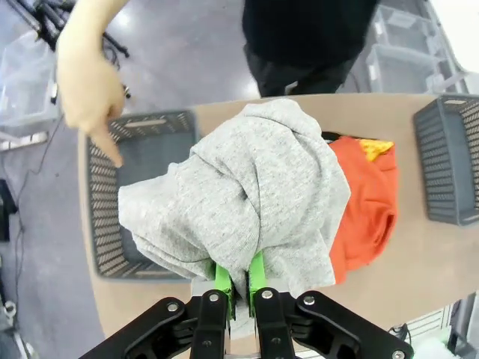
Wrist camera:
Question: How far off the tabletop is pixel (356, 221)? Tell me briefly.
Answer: Its height is 11.8cm.

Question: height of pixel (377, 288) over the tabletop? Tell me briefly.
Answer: Its height is 0.0cm.

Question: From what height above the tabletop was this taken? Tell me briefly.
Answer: The camera is at 57.2cm.

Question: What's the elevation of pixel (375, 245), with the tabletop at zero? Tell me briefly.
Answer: Its height is 10.8cm.

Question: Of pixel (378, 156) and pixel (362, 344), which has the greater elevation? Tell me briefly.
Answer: It's pixel (362, 344).

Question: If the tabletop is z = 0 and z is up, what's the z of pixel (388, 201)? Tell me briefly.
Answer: It's 12.9cm up.

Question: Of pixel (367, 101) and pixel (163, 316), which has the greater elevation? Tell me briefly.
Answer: Pixel (163, 316) is higher.

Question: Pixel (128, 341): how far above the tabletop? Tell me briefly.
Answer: It's 49.3cm up.

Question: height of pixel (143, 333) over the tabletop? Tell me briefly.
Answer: It's 48.8cm up.

